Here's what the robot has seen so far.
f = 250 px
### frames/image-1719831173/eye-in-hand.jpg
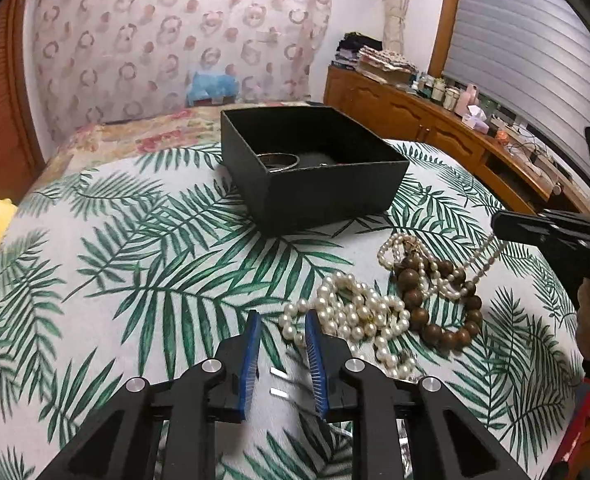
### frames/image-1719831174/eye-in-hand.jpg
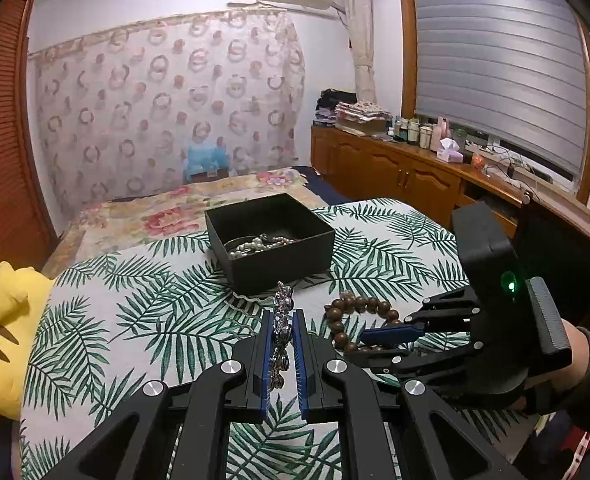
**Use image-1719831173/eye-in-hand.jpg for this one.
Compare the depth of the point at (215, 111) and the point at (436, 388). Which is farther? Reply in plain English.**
Looking at the point at (215, 111) and the point at (436, 388), the one further back is the point at (215, 111).

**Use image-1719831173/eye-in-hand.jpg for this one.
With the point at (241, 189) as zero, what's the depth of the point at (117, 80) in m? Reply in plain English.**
Seen from the camera, the point at (117, 80) lies further off than the point at (241, 189) by about 1.017 meters.

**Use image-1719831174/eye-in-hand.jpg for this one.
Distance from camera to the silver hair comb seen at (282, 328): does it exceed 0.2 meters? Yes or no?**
no

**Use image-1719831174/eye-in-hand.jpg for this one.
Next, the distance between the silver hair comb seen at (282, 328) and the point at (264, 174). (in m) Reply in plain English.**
Going straight from the silver hair comb seen at (282, 328) to the point at (264, 174) covers 1.492 meters.

